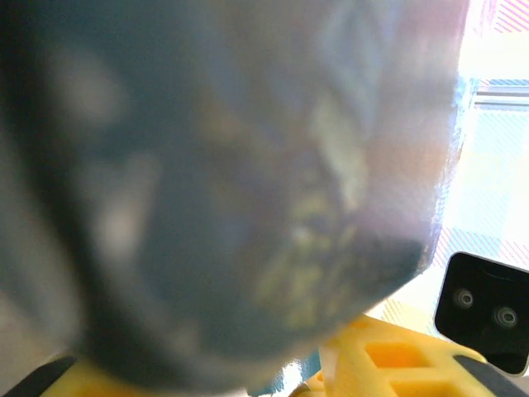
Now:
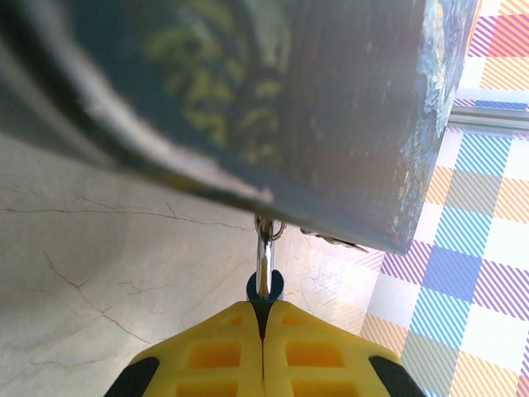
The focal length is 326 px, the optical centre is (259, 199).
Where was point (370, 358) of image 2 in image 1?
on the gripper
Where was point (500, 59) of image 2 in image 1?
[516, 34]
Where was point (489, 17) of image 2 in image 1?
out of view
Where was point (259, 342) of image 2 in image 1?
on the gripper
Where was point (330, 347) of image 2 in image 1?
on the gripper
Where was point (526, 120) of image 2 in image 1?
out of view
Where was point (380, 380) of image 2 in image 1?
on the gripper
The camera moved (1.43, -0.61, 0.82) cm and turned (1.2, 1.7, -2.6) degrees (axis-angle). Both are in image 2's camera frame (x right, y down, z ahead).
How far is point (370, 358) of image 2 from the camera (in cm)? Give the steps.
Same point in image 1: it moves with the camera, so can't triangulate
Depth ~ 6.2 cm
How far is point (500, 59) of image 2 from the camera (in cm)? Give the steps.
Same point in image 1: (516, 34)
Lens distortion: small
Without the rotation = (516, 34) rotated by (-1.2, -1.7, 2.6) degrees = (505, 57)
Shift in x = 505 - 500 = 5 px, too small to triangulate
Depth ~ 55.8 cm
